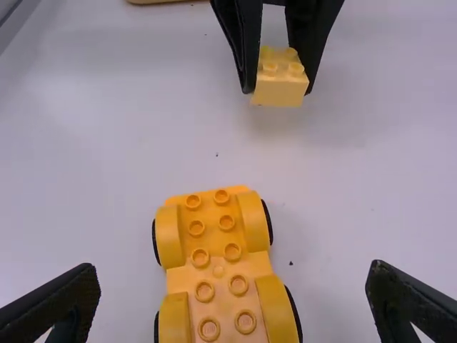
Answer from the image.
(1) Determine the lateral and vertical displacement of the end effector required to align it with the paler yellow block at (283, 82) in the gripper's own frame. (Unit: centimeters) A rough figure will do. Don't use digits.
Solution: right by three centimetres; up by five centimetres
